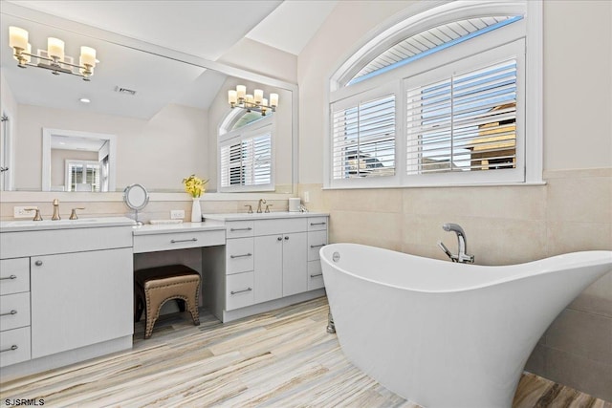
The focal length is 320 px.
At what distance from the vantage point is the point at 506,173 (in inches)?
80.6

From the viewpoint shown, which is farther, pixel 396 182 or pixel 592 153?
pixel 396 182

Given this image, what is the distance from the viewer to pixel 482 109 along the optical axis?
2162 mm

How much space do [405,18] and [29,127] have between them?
9.83ft

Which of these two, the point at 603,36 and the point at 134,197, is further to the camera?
the point at 134,197

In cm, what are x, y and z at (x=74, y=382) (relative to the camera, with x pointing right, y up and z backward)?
(-130, -100, -177)

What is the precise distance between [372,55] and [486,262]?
2162 mm

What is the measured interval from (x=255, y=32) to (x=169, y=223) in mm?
2177

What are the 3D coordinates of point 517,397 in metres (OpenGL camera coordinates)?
(1.11, -1.02, -1.66)

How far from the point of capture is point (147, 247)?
2.22 meters

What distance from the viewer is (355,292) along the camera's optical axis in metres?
1.74

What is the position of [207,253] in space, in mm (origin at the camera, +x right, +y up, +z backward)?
(-910, -462, -2939)

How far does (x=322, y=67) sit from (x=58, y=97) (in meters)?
2.42

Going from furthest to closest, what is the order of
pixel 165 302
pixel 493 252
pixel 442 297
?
pixel 165 302, pixel 493 252, pixel 442 297

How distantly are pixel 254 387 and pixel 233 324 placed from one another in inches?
35.8

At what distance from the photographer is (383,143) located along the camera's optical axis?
287 centimetres

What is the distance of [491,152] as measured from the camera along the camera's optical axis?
6.97ft

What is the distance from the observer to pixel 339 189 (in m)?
3.25

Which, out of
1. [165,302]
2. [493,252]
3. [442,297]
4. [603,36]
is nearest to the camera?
[442,297]

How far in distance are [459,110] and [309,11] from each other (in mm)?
2003

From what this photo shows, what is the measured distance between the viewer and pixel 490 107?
2.12 m

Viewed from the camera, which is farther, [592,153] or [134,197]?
[134,197]

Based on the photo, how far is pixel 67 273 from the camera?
1914 mm
